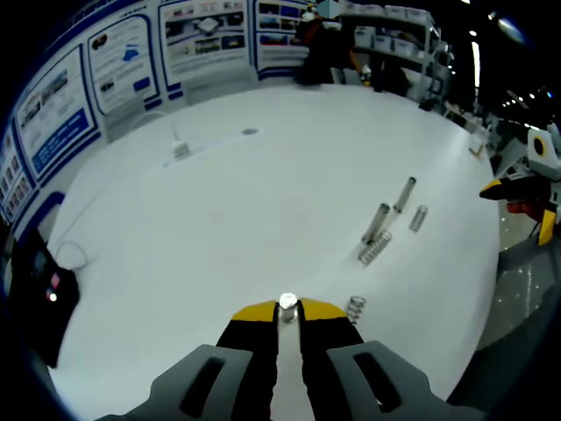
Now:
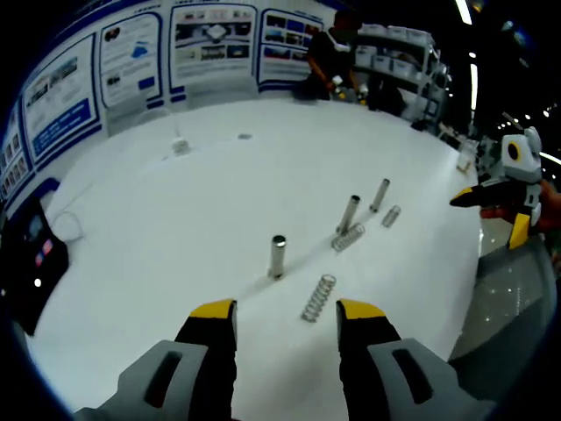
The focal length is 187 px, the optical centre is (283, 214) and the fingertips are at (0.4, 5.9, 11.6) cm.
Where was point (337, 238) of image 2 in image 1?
[364, 249]
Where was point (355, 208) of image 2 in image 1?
[384, 217]
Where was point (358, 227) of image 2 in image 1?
[384, 234]
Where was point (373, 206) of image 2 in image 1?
[397, 206]
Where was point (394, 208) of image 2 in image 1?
[421, 208]
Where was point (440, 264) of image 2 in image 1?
[466, 266]
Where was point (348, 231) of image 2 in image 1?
[375, 241]
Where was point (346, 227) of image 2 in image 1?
[372, 236]
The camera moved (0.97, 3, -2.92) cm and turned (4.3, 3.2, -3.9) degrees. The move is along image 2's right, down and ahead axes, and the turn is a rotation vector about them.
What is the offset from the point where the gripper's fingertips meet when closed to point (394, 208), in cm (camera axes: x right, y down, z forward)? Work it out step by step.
Same point in image 1: (421, 208)
Lens distortion: large, but it mostly cancels out here
Without the rotation = (421, 208) rotated by (-4.3, -3.2, 3.9) degrees = (405, 231)
Disparity in y = 231 - 208 = 23 px
Pixels from centre = 231 - 214 = 17 px
Depth = (focal length * move down - pixels from centre * move ahead) / disparity = (187 * 3 - 17 * (-2.92)) / 23 = (561 - (-49.64)) / 23 = 610.64 / 23 = 26.5 cm
Right of the camera: about 18.1 cm
Down from the camera: about -1.1 cm
From the fingertips = (right, down, depth) - fingertips = (18.1, -1.1, 26.5) - (0.4, 5.9, 11.6) = (17.7, -7.0, 14.9) cm
Between the fingers? no
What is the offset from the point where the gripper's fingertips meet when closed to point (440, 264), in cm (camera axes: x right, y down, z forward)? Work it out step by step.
Same point in image 1: (466, 266)
Lens distortion: too large to triangulate
Estimated depth: about 20.0 cm
Right of the camera: about 23.8 cm
Down from the camera: about 7.5 cm
From the fingertips = (right, down, depth) - fingertips = (23.8, 7.5, 20.0) - (0.4, 5.9, 11.6) = (23.4, 1.6, 8.4) cm
Between the fingers? no
